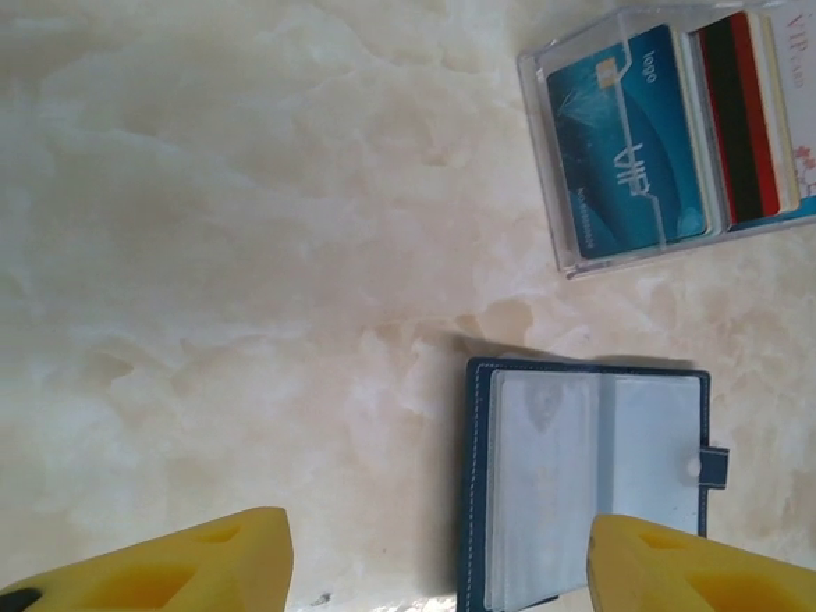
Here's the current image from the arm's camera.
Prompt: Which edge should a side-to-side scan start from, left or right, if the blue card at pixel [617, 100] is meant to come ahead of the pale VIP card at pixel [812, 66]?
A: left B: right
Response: A

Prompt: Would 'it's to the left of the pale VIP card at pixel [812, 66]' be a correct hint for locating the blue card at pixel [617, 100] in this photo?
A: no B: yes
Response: B

